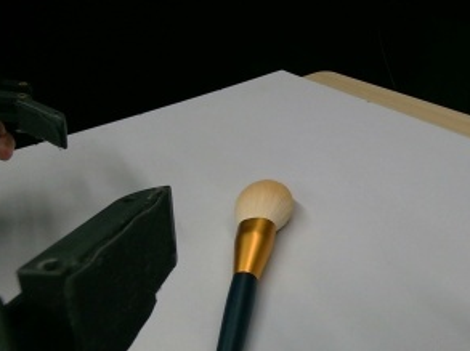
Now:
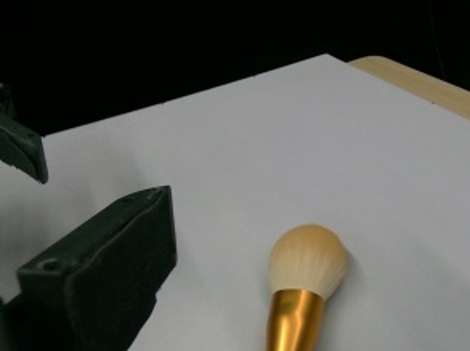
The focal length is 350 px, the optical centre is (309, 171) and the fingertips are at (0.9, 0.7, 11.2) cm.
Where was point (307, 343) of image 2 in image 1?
[263, 249]
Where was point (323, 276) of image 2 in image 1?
[274, 207]
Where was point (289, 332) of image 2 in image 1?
[249, 243]
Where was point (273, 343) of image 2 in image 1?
[238, 252]
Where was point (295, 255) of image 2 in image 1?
[254, 196]
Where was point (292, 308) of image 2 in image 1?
[252, 228]
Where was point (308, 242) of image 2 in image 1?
[263, 187]
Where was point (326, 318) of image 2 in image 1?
[278, 241]
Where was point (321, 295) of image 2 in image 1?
[273, 221]
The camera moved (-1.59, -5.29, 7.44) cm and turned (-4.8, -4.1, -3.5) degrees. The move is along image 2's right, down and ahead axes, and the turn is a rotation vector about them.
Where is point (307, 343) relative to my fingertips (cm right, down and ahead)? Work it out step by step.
Same point in image 1: (263, 249)
Lens distortion: small
Corrected for the turn = (263, 249) rotated by (4.8, 4.1, 3.5) degrees = (285, 216)
Disparity in y = 216 - 343 = -127 px
Pixels from centre = 216 - 171 = 45 px
Depth = (focal length * move down - pixels from centre * move ahead) / disparity = (350 * (-5.29) - 45 * 7.44) / (-127) = (-1851.5 - 334.8) / (-127) = -2186.3 / (-127) = 17.2 cm
Right of the camera = (x - centre x) * depth / focal length = (307 - 309) * 17.2 / 350 = -0.1 cm
Down from the camera = (y - centre y) * depth / focal length = (343 - 171) * 17.2 / 350 = 8.5 cm
Offset = (right, down, depth) - fingertips = (-0.1, 8.5, 17.2) - (0.9, 0.7, 11.2) = (-1.0, 7.8, 6.0) cm
Between the fingers? no
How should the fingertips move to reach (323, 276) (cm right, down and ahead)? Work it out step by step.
Same point in image 1: (274, 207)
Lens distortion: small
Corrected for the turn = (274, 207) rotated by (4.8, 4.1, 3.5) degrees = (298, 176)
Disparity in y = 176 - 276 = -100 px
Pixels from centre = 176 - 171 = 5 px
Depth = (focal length * move down - pixels from centre * move ahead) / disparity = (350 * (-5.29) - 5 * 7.44) / (-100) = (-1851.5 - 37.2) / (-100) = -1888.7 / (-100) = 18.9 cm
Right of the camera = (x - centre x) * depth / focal length = (323 - 309) * 18.9 / 350 = 0.8 cm
Down from the camera = (y - centre y) * depth / focal length = (276 - 171) * 18.9 / 350 = 5.7 cm
Offset = (right, down, depth) - fingertips = (0.8, 5.7, 18.9) - (0.9, 0.7, 11.2) = (-0.1, 5.0, 7.7) cm
Between the fingers? no
